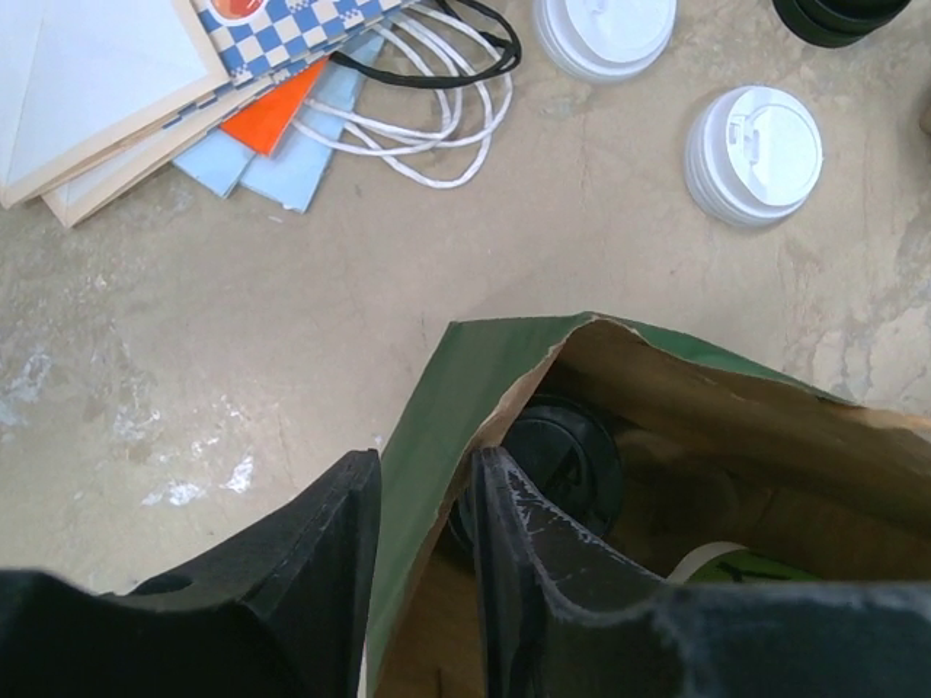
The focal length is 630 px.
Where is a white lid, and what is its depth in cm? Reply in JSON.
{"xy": [774, 144], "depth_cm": 40.1}
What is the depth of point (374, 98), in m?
0.388
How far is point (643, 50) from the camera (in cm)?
38.5
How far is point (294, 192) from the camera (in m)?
0.380
